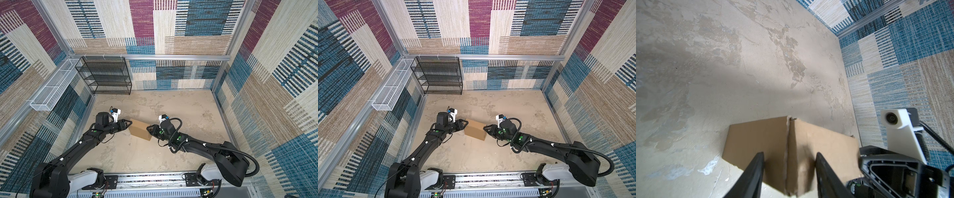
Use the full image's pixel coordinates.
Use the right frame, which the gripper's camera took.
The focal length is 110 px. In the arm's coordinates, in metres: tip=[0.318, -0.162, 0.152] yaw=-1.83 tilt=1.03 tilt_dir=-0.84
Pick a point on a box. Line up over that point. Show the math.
Box: pixel (825, 150)
Where the gripper would land: (787, 159)
Gap right in the image: about 0.040 m
Gap up in the image: about 0.004 m
Image right, in the arm's axes = (cos(yaw), sin(yaw)) = (cos(-1.83), sin(-1.83)) = (-0.256, -0.967)
Image up, in the arm's axes = (-sin(yaw), cos(yaw)) = (0.967, -0.256)
Move = gap right * image right + gap up * image up = 0.040 * (-0.256, -0.967) + 0.004 * (0.967, -0.256) = (-0.006, -0.040) m
Goal = tip + move = (0.318, -0.162) + (-0.006, -0.040) = (0.312, -0.202) m
Length of the move = sqrt((-0.006)^2 + (-0.040)^2) = 0.040 m
Lined up already (within 0.02 m)? 0.040 >= 0.02, so no
